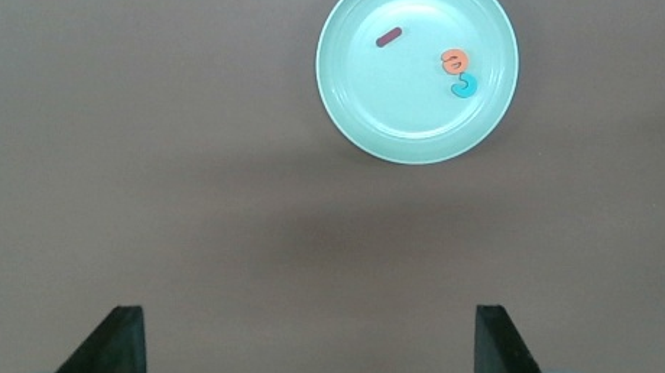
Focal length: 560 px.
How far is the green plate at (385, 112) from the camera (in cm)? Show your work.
Actual size ≈ 19.9 cm
Opposite edges: (315, 64), (519, 64)
Size in pixels = 519 − 315 = 204 px
Depth = focal length × actual size ÷ size in pixels = 560 × 19.9 ÷ 204 = 54.6 cm
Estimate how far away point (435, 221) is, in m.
0.60
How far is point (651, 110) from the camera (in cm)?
57.3
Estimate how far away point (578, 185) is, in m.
0.59
